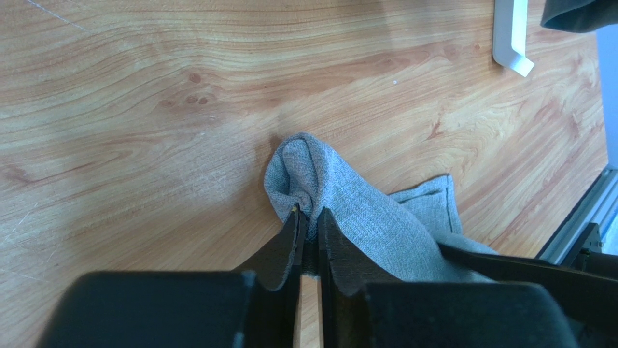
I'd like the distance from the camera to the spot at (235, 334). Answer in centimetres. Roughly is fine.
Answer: I'd say 3 cm.
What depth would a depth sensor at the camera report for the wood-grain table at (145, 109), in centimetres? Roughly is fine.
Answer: Looks like 14 cm.
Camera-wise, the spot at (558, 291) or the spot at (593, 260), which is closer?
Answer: Pretty sure it's the spot at (558, 291).
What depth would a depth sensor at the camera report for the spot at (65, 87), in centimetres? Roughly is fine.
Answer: Its depth is about 12 cm.
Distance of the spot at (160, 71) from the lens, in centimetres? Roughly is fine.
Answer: Somewhere near 14 cm.
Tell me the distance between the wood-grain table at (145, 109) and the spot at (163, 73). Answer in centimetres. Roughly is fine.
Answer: Estimated: 2 cm.
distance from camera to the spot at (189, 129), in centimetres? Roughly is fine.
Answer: The spot at (189, 129) sits about 15 cm away.
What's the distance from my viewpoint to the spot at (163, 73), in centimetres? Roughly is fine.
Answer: About 14 cm.
